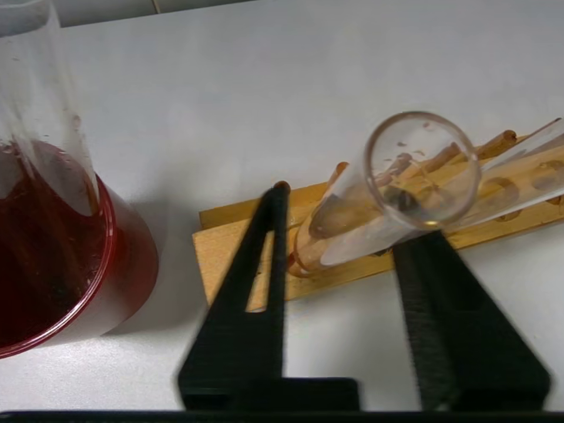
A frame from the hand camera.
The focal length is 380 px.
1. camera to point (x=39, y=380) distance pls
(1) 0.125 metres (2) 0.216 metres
2
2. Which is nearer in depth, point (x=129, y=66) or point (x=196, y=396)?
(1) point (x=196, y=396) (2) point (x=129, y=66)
1
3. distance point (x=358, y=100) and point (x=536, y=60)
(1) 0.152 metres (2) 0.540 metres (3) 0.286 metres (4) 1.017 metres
1
